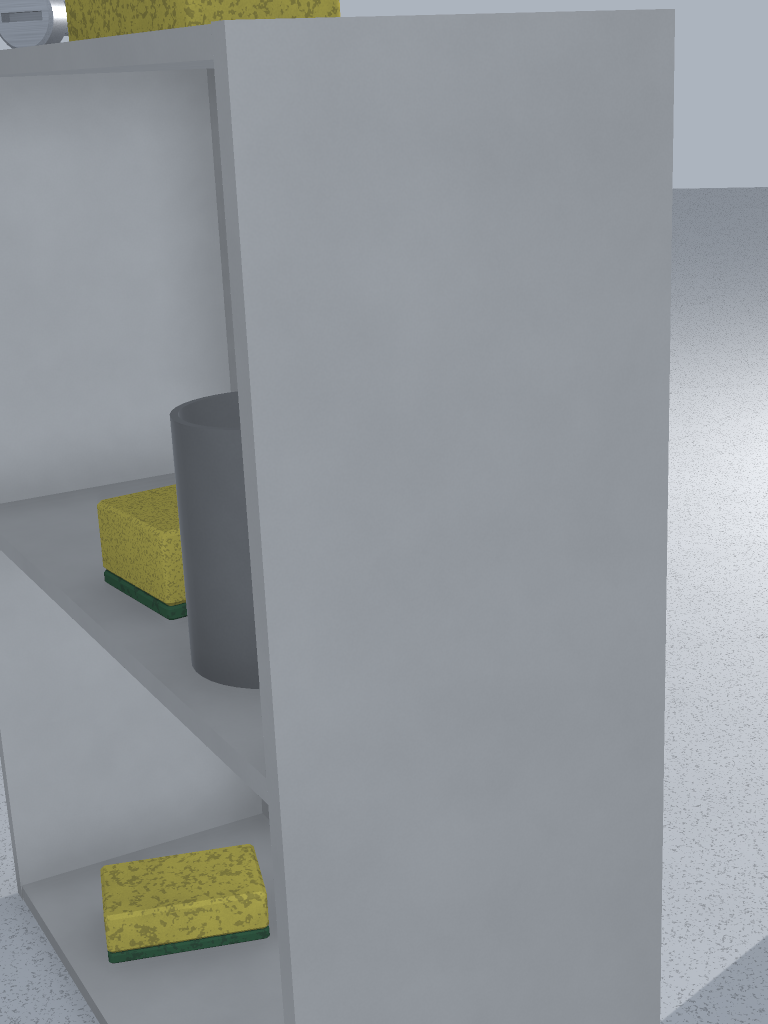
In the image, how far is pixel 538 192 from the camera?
0.458m

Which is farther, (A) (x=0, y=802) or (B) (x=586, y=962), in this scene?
(A) (x=0, y=802)

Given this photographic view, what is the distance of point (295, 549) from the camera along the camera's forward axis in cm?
44.4

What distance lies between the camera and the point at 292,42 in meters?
0.406

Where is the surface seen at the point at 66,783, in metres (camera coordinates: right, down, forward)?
(-0.187, 0.160, 0.856)

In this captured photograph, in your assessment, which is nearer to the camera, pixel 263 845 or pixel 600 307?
pixel 600 307

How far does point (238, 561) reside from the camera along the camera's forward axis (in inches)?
20.74

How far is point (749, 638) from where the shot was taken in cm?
119.6

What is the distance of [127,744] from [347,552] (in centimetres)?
45.7

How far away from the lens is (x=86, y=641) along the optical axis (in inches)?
33.10

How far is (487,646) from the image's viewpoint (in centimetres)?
49.0

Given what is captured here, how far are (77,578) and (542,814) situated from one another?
0.260 meters

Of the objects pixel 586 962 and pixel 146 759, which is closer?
pixel 586 962

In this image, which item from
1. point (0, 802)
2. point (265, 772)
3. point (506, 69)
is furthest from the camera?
point (0, 802)

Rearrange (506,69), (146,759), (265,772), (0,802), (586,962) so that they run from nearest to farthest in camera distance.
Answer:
(506,69), (265,772), (586,962), (146,759), (0,802)

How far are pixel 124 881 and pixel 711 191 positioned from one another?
4725 millimetres

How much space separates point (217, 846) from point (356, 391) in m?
0.518

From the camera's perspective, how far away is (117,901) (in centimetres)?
78.2

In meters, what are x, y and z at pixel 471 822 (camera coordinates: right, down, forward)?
(0.030, 0.108, 0.505)

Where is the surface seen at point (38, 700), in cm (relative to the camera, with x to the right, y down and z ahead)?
(-19.9, 10.8, 83.5)

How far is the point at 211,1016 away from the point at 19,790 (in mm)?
191

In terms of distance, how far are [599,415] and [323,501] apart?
0.106 metres

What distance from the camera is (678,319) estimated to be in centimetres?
266.4
